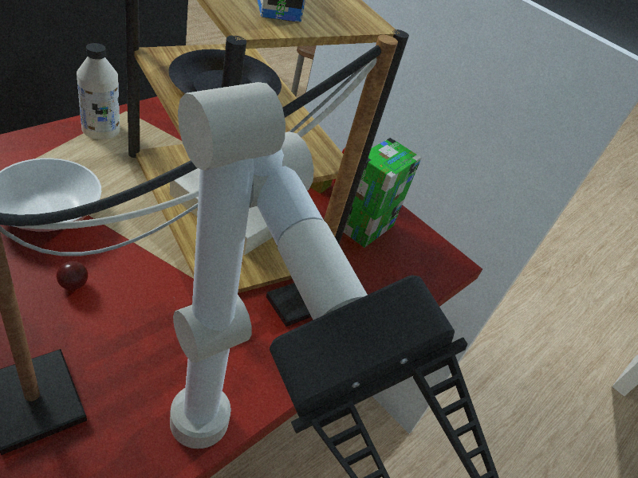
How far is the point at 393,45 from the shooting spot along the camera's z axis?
1.848 feet

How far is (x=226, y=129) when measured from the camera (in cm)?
37.1

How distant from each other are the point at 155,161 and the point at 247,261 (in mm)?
276

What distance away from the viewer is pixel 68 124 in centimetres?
103.0

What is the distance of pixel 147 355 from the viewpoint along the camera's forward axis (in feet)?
2.399

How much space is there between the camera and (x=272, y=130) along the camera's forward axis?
0.392m

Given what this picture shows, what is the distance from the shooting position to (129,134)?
0.970 meters

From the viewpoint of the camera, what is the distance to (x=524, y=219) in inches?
46.11

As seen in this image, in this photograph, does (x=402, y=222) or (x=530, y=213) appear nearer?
(x=402, y=222)

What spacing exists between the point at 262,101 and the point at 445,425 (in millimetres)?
242

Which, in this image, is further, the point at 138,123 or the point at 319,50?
the point at 319,50

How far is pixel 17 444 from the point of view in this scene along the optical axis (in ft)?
2.001

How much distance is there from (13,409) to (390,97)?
0.991 m

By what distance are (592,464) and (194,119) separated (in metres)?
1.890

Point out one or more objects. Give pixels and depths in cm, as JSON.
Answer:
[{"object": "bowl", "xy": [46, 187], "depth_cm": 89.6}, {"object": "box", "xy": [381, 191], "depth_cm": 88.2}, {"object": "bottle", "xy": [98, 95], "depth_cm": 95.8}, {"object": "ball", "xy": [72, 276], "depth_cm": 75.2}]

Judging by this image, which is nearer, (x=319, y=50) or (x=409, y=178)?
(x=409, y=178)

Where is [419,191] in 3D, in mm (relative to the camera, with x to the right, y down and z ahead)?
(239, -113, 1350)

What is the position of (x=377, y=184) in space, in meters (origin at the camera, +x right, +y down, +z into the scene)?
(0.091, -0.085, 0.881)
